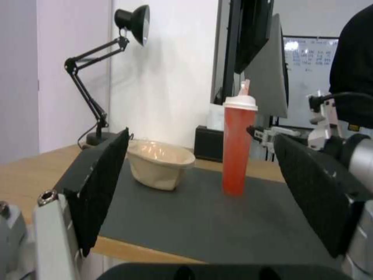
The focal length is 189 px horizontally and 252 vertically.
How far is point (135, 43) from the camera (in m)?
0.949
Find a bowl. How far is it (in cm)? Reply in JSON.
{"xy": [160, 163], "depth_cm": 42.7}
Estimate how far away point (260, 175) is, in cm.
66.0
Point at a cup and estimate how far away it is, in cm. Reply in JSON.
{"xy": [238, 150], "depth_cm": 46.6}
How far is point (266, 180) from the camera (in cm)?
61.4
